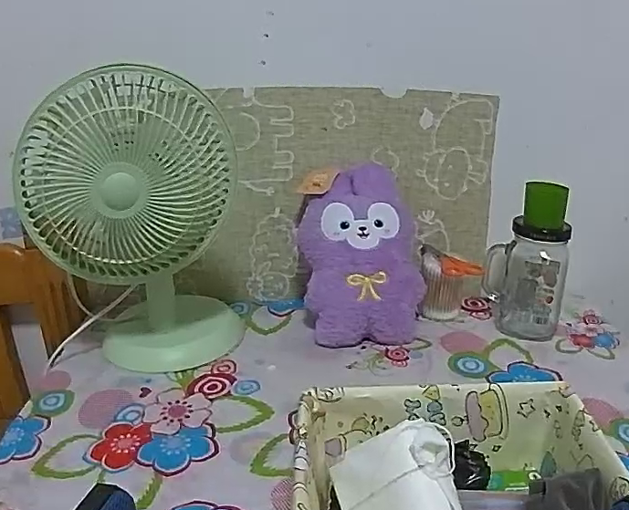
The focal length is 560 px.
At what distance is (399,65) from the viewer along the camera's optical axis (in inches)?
26.34

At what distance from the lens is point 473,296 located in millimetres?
748

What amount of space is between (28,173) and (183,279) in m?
0.312

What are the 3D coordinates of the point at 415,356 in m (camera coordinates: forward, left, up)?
(0.602, -0.111, -0.111)

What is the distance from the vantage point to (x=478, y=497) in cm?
29.4

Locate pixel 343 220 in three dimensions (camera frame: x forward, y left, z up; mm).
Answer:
(643, -33, 40)

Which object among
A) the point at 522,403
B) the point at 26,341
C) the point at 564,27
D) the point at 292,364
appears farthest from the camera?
the point at 26,341

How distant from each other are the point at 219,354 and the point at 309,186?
0.744 feet

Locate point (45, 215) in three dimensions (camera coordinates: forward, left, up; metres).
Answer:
(0.487, 0.254, 0.043)

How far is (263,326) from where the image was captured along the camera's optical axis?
0.682 metres

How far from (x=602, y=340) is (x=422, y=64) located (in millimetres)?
411

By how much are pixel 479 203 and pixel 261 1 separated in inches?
15.19

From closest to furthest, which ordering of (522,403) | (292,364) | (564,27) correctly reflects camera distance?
1. (522,403)
2. (292,364)
3. (564,27)

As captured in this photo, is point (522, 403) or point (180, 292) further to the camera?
point (180, 292)

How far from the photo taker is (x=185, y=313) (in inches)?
26.03

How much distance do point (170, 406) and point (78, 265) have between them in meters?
0.163

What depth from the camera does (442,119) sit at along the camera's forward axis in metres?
0.692

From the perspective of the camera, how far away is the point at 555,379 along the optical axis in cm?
54.7

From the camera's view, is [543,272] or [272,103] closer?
[543,272]

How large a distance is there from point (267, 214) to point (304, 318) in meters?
0.142

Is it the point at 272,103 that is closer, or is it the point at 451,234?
the point at 272,103

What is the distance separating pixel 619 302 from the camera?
78.0 centimetres

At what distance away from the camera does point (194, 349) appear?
601 millimetres
